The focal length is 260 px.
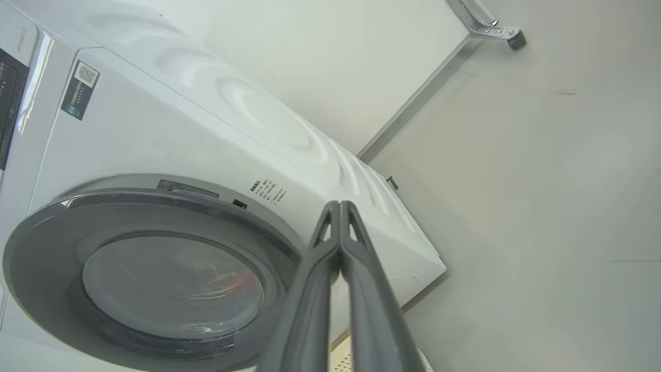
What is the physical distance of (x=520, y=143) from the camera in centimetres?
55.5

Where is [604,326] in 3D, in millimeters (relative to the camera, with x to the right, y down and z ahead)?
(369, 191, 315)

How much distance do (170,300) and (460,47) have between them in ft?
3.507

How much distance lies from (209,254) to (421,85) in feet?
2.709

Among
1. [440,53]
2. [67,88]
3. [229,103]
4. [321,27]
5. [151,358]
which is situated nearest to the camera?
[67,88]

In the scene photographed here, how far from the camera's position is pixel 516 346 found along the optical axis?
38.2cm

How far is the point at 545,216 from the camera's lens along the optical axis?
0.444m

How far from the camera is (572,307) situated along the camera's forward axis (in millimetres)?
352

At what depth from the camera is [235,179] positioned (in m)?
0.334

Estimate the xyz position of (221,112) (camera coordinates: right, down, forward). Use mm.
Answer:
(-150, -101, 354)

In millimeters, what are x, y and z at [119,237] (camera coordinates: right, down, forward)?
(-287, 73, 341)

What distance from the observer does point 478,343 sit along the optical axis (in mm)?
424

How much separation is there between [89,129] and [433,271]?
581 mm

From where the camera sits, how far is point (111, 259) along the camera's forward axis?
0.411 m

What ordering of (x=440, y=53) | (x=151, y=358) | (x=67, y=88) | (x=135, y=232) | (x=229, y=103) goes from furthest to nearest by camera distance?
(x=440, y=53)
(x=151, y=358)
(x=229, y=103)
(x=135, y=232)
(x=67, y=88)

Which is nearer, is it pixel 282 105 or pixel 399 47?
pixel 282 105

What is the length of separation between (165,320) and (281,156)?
1.344 ft

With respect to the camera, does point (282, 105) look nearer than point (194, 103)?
No

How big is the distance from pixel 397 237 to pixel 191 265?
387mm

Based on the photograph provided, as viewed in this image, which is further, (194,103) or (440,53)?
(440,53)

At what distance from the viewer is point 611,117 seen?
43.3 centimetres

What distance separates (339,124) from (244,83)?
0.408 meters

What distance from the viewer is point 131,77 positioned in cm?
26.6
